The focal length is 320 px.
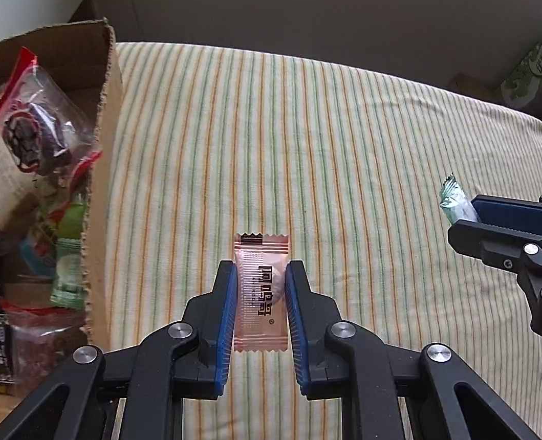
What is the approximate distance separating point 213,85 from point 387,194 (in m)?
0.165

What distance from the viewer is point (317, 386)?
0.222ft

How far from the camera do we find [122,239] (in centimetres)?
18.4

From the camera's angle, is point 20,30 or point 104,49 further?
point 20,30

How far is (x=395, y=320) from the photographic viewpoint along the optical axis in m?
0.201

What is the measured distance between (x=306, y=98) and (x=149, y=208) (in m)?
0.155

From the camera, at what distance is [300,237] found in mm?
208

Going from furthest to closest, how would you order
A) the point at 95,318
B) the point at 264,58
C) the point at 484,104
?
1. the point at 484,104
2. the point at 264,58
3. the point at 95,318

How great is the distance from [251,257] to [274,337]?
0.104 feet

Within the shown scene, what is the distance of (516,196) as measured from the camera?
10.60 inches

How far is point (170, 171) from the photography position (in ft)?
0.672

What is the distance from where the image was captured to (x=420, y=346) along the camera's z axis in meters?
0.196

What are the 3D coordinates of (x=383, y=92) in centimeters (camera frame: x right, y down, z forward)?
(10.9, -12.0, 27.3)

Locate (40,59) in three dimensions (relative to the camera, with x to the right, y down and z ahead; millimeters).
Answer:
(-182, -122, 175)

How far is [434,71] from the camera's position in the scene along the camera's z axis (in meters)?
0.717

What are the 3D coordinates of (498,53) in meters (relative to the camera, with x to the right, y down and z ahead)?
(0.639, -0.438, 0.612)

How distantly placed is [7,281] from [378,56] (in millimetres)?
828

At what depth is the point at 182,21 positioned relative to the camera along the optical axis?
0.574m

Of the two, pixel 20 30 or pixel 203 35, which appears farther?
pixel 203 35

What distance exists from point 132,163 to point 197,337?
0.162 meters

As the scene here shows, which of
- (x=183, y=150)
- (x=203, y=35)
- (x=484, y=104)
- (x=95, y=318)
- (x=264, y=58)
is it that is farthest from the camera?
(x=203, y=35)

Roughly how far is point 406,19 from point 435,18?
0.077 m

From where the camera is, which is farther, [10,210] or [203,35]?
[203,35]
